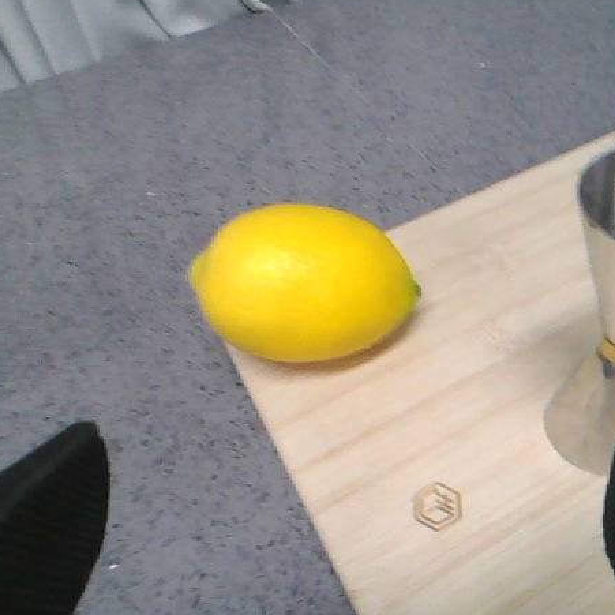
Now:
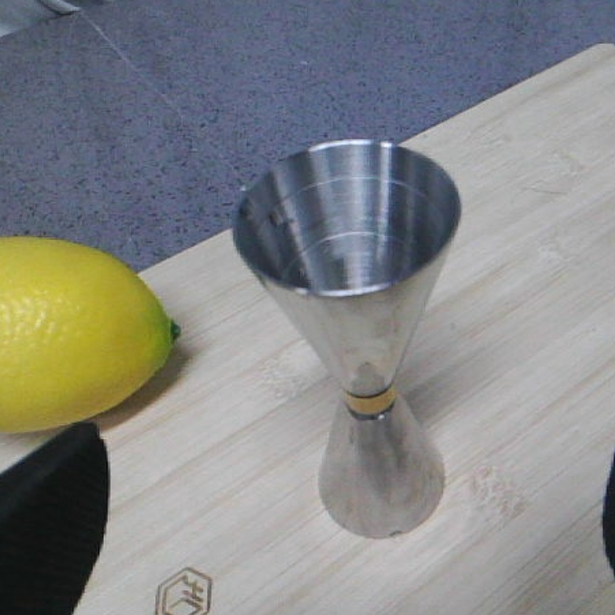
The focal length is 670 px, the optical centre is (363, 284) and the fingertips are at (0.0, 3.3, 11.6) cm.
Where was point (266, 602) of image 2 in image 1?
[510, 515]
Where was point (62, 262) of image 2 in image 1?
[344, 225]
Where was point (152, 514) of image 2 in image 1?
[401, 437]
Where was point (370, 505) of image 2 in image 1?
[605, 445]
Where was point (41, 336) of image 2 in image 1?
[337, 283]
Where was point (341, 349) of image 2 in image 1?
out of view
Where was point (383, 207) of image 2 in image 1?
out of view
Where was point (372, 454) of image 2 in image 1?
out of view
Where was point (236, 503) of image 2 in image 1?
[473, 435]
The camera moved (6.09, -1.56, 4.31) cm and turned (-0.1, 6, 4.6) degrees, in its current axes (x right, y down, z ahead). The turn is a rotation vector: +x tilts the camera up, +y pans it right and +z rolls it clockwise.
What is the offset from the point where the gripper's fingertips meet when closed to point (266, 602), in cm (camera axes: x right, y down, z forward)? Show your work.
In image 1: (510, 515)
Lens distortion: small
Without the rotation = (510, 515) rotated by (0.1, -6, -4.6) degrees = (455, 500)
Shift in x = 455 - 266 = 189 px
Pixels from centre = 455 - 363 = 92 px
Depth = (focal length × move right - pixels from centre × move ahead) / shift = (670 × 6.09 - 92 × 4.31) / 189 = (4080.3 - 396.52) / 189 = 3683.78 / 189 = 19.5 cm
Right of the camera ≈ -2.8 cm
Down from the camera ≈ 9.1 cm
Offset = (right, down, depth) - fingertips = (-2.8, 9.1, 19.5) - (0.0, 3.3, 11.6) = (-2.8, 5.8, 7.9) cm
Between the fingers? no
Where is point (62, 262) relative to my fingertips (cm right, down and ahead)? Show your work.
In image 1: (344, 225)
Lens distortion: small
Without the rotation = (344, 225) rotated by (0.1, -6, -4.6) degrees = (269, 228)
Shift in x = 269 - 62 = 207 px
Pixels from centre = 269 - 363 = -94 px
Depth = (focal length × move right - pixels from centre × move ahead) / shift = (670 × 6.09 - (-94) × 4.31) / 207 = (4080.3 - (-405.14)) / 207 = 4485.44 / 207 = 21.7 cm
Right of the camera = (x - centre x) × depth / focal length = (62 - 363) × 21.7 / 670 = -9.7 cm
Down from the camera = (y - centre y) × depth / focal length = (262 - 284) × 21.7 / 670 = -0.7 cm
Offset = (right, down, depth) - fingertips = (-9.7, -0.7, 21.7) - (0.0, 3.3, 11.6) = (-9.7, -4.0, 10.1) cm
Between the fingers? no
